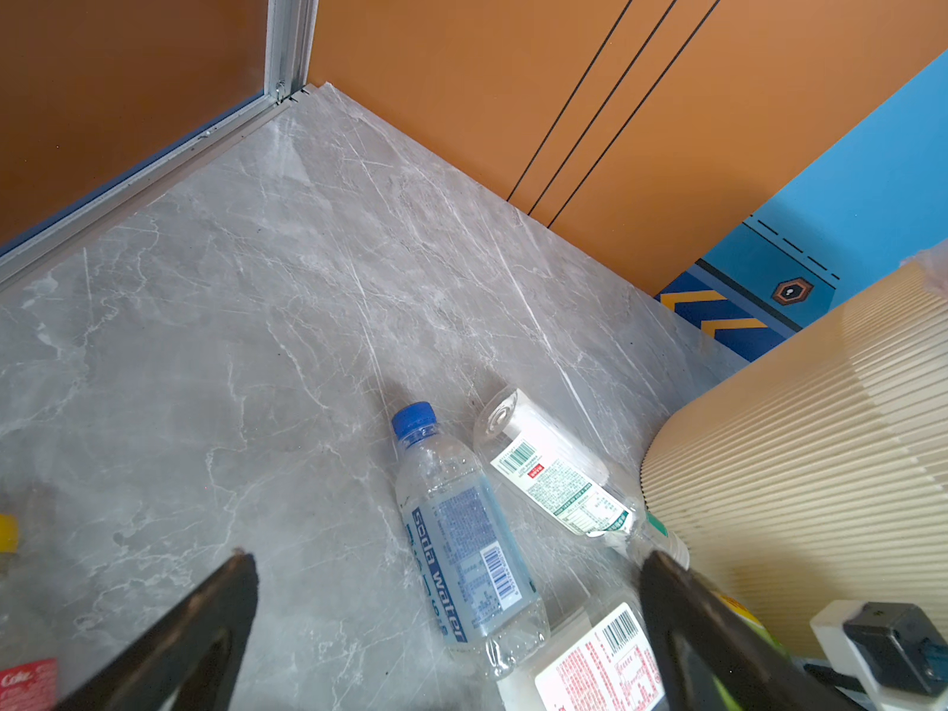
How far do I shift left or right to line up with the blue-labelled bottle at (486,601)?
2 cm to the right
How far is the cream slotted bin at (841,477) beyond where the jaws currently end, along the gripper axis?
~14 cm
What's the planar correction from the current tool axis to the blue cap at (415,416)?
2 cm to the left, then 8 cm down
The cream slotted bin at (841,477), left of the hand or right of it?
right
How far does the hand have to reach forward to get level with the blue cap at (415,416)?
~18 cm
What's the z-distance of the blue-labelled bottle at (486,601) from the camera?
~23 cm
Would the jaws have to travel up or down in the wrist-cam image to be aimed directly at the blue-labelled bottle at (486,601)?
down
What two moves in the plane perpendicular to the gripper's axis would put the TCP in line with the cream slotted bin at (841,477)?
26 cm to the right, then 10 cm down
